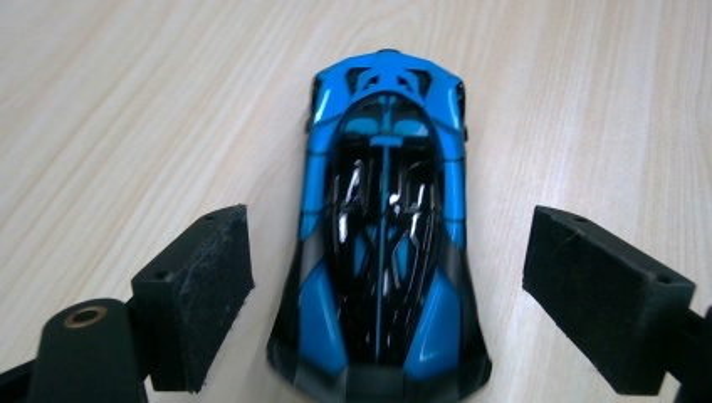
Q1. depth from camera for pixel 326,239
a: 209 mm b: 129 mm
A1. b: 129 mm

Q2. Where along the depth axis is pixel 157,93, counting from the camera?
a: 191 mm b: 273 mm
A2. a: 191 mm

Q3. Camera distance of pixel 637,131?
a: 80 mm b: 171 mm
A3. b: 171 mm

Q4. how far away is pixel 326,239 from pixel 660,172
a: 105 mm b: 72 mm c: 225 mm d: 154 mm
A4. d: 154 mm

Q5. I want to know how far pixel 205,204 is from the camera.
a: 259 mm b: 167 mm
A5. b: 167 mm

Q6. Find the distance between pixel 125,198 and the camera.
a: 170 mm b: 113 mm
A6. a: 170 mm

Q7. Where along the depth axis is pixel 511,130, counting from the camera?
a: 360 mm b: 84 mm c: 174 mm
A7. c: 174 mm

